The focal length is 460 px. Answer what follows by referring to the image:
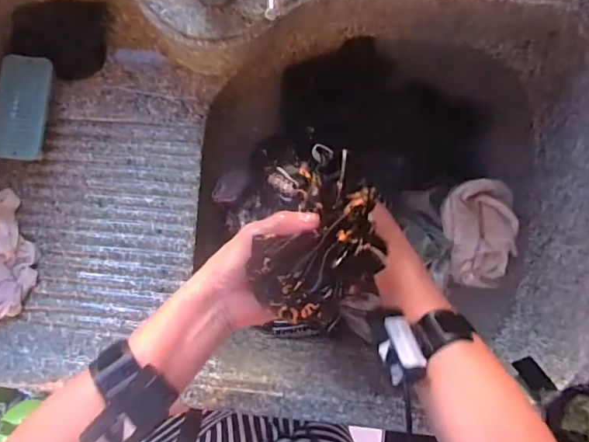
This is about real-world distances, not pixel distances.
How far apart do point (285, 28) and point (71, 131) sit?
33.1 centimetres

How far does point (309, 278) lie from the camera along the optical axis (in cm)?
38.0

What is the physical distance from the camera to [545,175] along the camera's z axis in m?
0.69

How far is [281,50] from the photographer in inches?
25.98

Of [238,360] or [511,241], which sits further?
[511,241]

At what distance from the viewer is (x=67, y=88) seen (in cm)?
59.6

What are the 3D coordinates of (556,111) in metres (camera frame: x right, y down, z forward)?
(0.348, -0.151, 0.673)

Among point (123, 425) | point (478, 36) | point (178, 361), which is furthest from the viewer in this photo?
point (478, 36)

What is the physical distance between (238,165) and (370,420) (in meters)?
0.38

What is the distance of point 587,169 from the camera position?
2.031ft

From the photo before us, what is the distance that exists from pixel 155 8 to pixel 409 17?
31.7 centimetres

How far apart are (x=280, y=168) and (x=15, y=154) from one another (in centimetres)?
37.6

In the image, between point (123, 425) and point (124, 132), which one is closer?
point (123, 425)

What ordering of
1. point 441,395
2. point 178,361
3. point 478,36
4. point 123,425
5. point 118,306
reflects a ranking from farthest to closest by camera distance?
point 478,36 → point 118,306 → point 441,395 → point 178,361 → point 123,425

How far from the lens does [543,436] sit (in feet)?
1.31

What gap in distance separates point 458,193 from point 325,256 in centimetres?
39.1

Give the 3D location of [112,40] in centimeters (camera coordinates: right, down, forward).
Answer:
(-25.7, -25.6, 61.0)

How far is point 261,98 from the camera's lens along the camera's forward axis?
688mm

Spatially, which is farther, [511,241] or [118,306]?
[511,241]

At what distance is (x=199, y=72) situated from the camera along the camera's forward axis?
615 mm

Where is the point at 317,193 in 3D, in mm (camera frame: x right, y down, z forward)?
(17, -24, 391)

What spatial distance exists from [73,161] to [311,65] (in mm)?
369

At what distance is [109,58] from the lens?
1.987 ft
